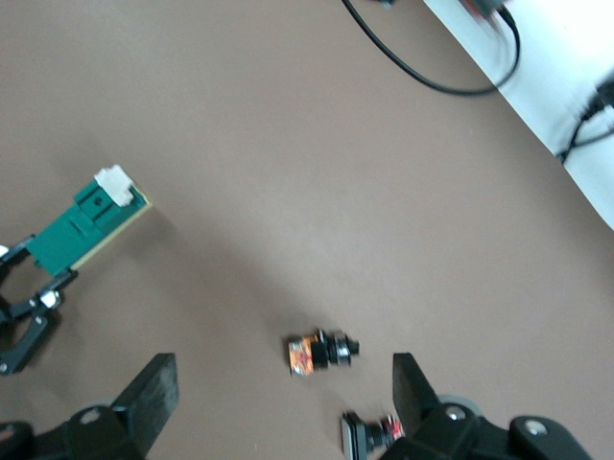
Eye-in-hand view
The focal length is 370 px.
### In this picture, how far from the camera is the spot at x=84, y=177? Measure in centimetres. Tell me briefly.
Close to 40.6 centimetres.

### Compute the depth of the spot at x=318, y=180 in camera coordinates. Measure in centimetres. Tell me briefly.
About 42.6 centimetres.

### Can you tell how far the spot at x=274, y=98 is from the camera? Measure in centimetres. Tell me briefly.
Maybe 42.5 centimetres.

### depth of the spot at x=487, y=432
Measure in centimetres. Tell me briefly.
Around 10.1 centimetres.

